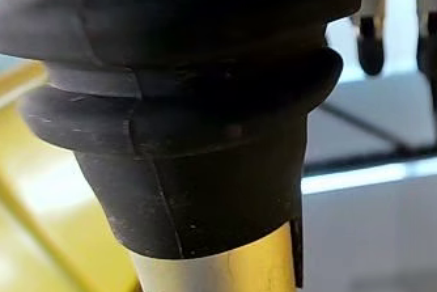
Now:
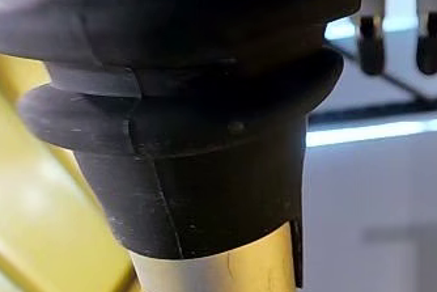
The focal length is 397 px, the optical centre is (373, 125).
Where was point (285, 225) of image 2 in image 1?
on the gripper
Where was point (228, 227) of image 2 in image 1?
on the gripper
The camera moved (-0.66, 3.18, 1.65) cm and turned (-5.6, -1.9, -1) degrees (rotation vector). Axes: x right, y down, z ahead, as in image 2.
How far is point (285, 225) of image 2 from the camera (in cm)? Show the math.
Same point in image 1: it moves with the camera, so can't triangulate
Estimated depth ≈ 7.6 cm
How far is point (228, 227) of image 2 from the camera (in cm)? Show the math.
Same point in image 1: it moves with the camera, so can't triangulate
Estimated depth ≈ 6.7 cm
